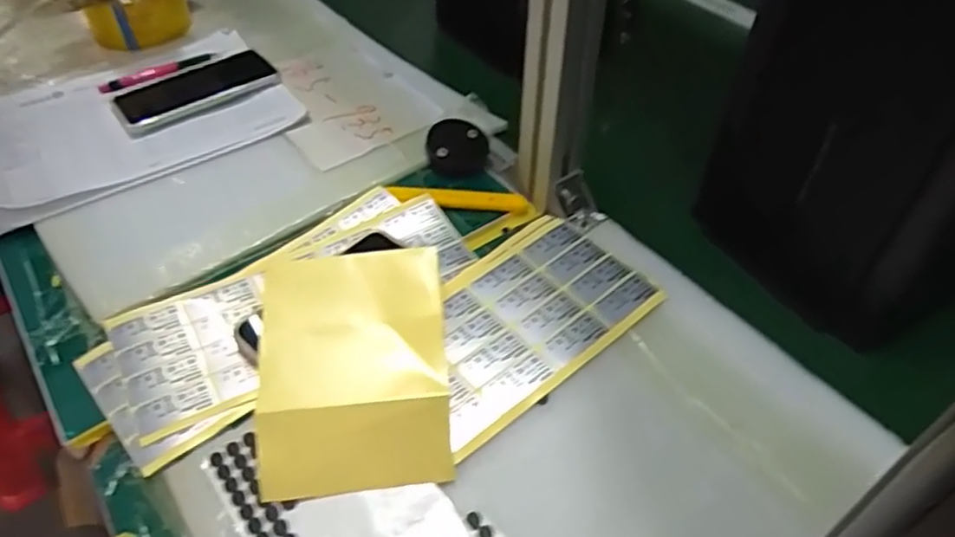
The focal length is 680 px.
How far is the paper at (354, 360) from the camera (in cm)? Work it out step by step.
Endpoints: (354, 254), (354, 492)
True size ≈ 15.5 cm
Size in pixels = 492 - 254 = 238 px
Distance from the camera = focal length × true size / size in pixels = 680 × 15.5 / 238 = 44.3 cm
